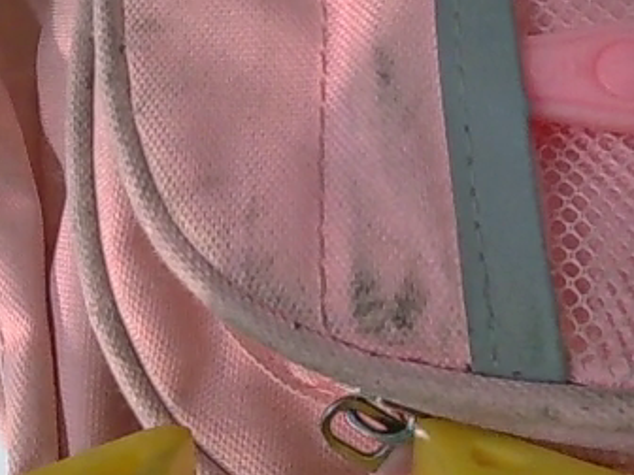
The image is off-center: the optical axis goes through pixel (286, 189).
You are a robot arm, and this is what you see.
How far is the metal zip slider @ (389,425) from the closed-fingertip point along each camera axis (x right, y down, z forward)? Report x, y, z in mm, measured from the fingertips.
(11, -4, 2)
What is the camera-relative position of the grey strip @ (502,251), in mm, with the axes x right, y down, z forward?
(25, 7, 86)
